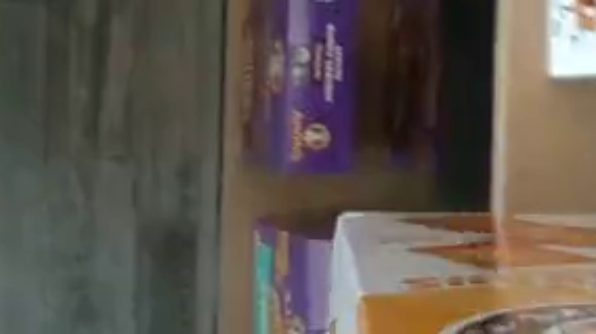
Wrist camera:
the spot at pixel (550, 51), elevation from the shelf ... 0.000m
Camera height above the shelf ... 0.334m
